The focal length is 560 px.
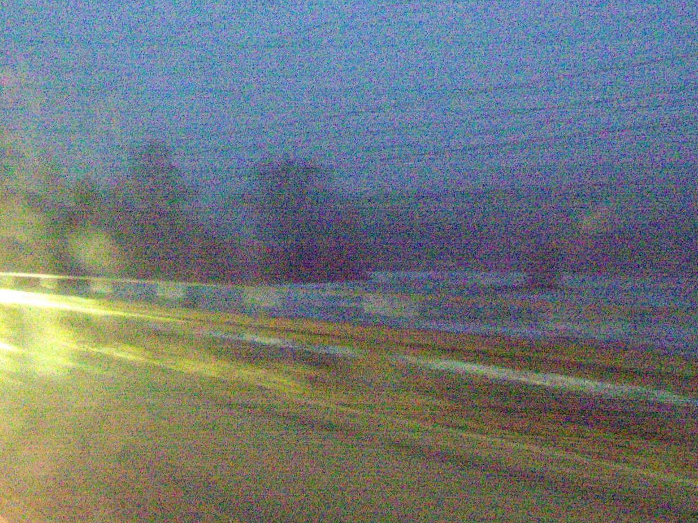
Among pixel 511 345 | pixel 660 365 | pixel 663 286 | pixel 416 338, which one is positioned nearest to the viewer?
pixel 663 286

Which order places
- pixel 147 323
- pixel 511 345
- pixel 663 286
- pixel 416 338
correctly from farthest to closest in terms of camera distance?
pixel 416 338, pixel 511 345, pixel 147 323, pixel 663 286

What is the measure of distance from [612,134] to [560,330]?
16.9 m

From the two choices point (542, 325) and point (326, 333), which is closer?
point (326, 333)

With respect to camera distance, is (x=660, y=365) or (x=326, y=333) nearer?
(x=660, y=365)

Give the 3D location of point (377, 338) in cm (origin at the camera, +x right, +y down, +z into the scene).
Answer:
(116, 306, 2378)

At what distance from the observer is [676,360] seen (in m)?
18.5

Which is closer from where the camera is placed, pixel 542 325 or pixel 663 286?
pixel 663 286

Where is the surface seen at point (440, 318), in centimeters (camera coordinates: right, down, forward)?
(469, 287, 3037)

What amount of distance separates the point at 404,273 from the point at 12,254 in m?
68.0

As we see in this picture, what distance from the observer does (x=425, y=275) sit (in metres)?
7.76

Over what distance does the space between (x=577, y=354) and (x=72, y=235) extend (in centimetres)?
7090

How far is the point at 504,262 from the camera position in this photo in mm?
7257

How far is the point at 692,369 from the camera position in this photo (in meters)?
18.0

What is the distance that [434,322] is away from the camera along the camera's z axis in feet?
89.1

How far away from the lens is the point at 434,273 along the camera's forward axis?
7.52 m

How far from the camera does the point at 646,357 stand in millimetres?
18986

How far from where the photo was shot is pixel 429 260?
25.0 feet

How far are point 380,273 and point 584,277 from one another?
2.62 meters

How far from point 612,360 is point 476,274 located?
14061 millimetres

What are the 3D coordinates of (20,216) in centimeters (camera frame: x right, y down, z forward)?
(-4021, -528, 6487)

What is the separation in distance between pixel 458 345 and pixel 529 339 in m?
2.51

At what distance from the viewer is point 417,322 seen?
27514 mm
